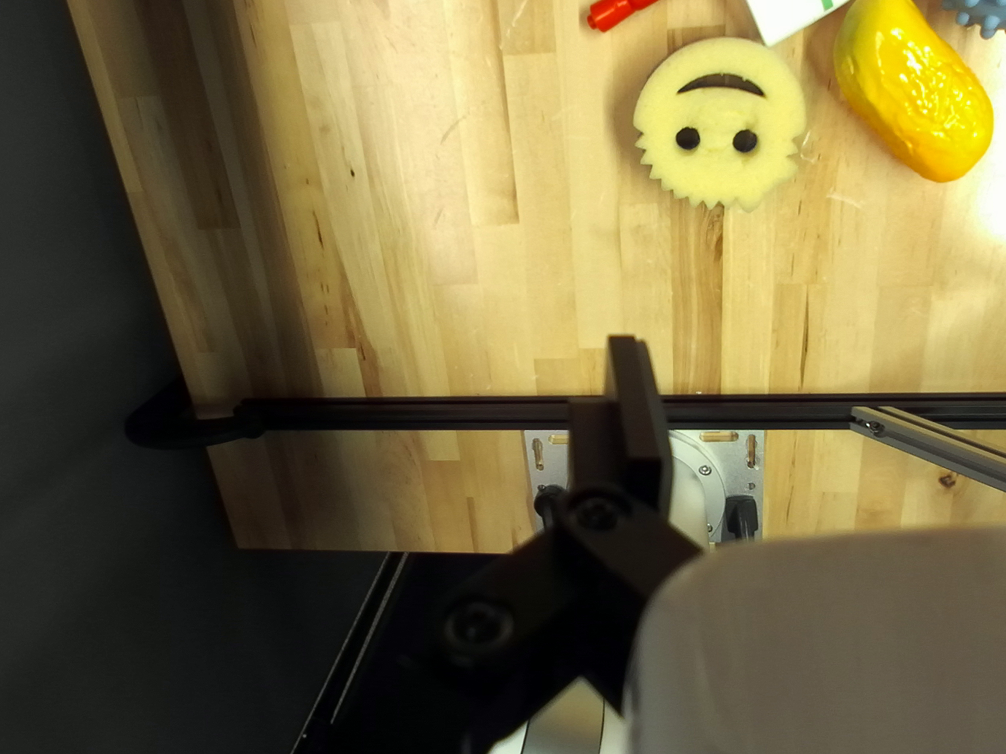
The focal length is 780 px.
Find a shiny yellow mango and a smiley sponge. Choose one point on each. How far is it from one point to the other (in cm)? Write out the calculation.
Shiny yellow mango: pixel (915, 93), depth ≈ 43.6 cm
Smiley sponge: pixel (720, 107), depth ≈ 46.6 cm
Difference across the image ≈ 10.3 cm
Depth difference = 46.6 − 43.6 = 3.0 cm
Distance = √(difference across the image² + depth difference²) = √(10.3² + 3.0²) = 10.7 cm
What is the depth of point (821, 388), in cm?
57.4
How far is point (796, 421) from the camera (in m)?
0.568
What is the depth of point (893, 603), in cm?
7.1
